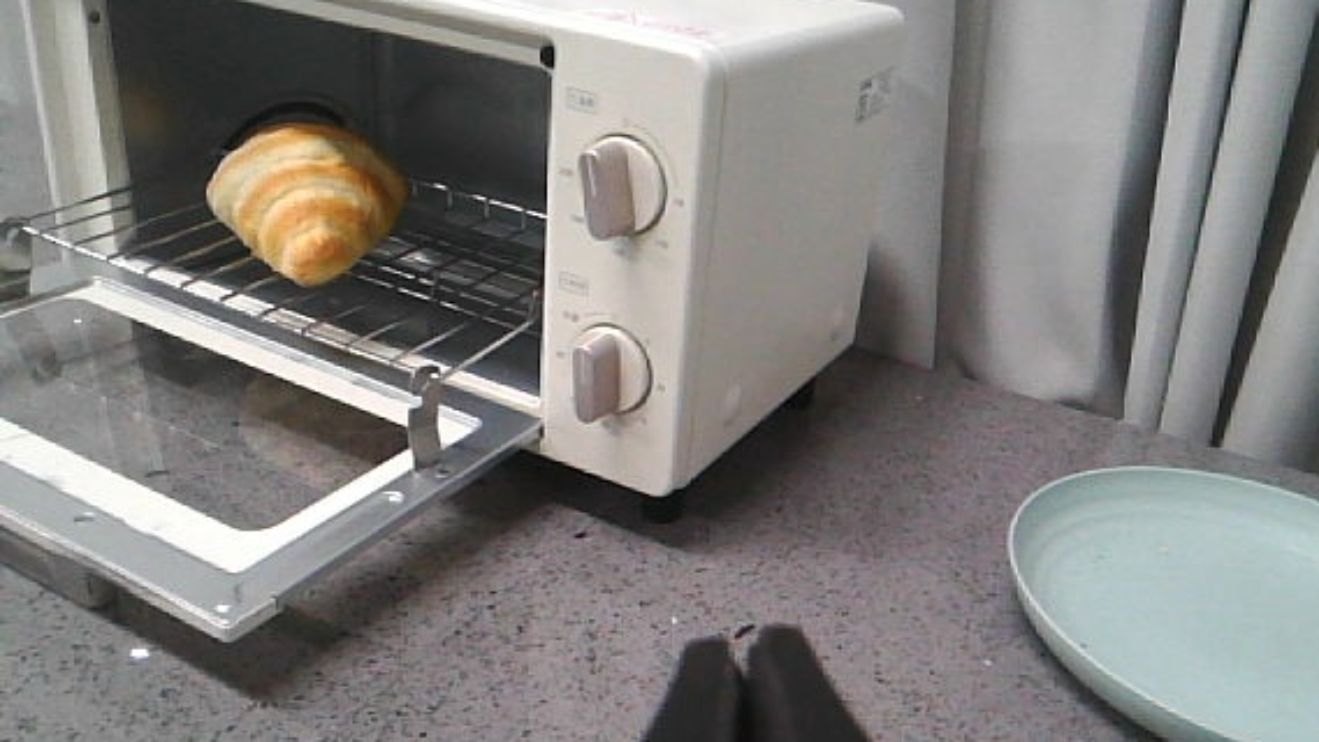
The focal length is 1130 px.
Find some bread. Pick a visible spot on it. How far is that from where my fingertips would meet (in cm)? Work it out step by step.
Where the fingertips would meet: at (757, 717), depth ~ 11.7 cm
Bread: at (311, 195), depth ~ 49.1 cm
Forward = object depth - fingertip depth = 49.1 - 11.7 = 37.4 cm
Right of the fingertips ~ -19.0 cm
Down from the fingertips ~ -12.4 cm
Total distance = sqrt(forward**2 + right**2 + down**2) = sqrt(37.4**2 + (-19.0)**2 + (-12.4)**2) = 43.7 cm
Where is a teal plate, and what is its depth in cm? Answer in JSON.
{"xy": [1243, 617], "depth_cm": 47.6}
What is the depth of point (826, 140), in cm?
49.7
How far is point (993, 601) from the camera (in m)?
0.475
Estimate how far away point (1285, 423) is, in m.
0.625
